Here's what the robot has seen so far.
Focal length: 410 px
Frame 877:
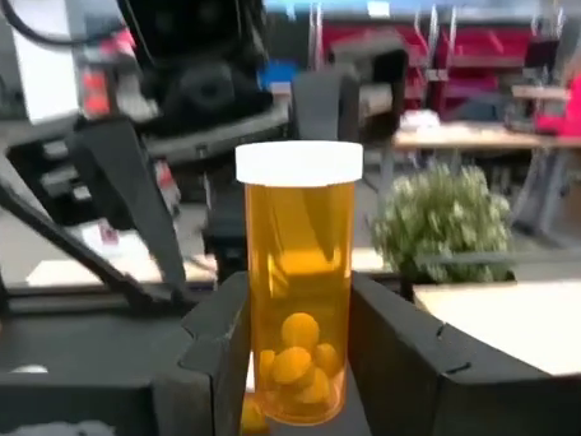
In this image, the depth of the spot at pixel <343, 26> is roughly 3729 mm.
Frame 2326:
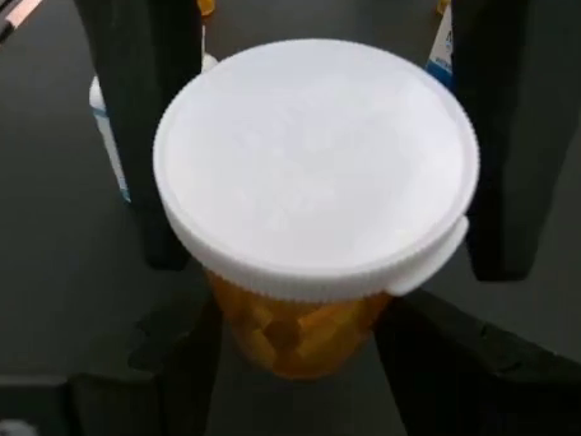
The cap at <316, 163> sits 60 mm from the camera.
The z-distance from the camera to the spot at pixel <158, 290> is 168 mm.
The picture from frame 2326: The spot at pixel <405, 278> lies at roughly 61 mm from the camera.
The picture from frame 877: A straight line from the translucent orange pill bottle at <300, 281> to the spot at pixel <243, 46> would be 135 mm long.
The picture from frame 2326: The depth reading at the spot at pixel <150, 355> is 61 mm.
